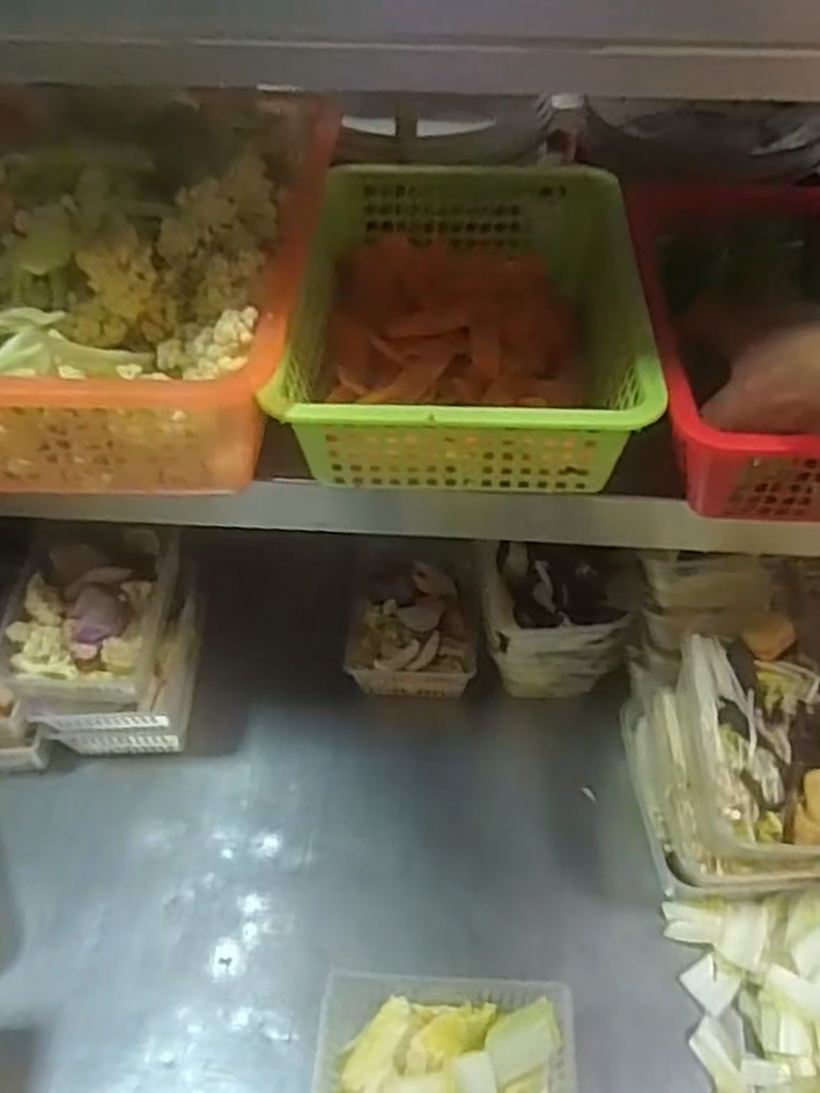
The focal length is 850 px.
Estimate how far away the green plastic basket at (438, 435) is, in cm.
51.5
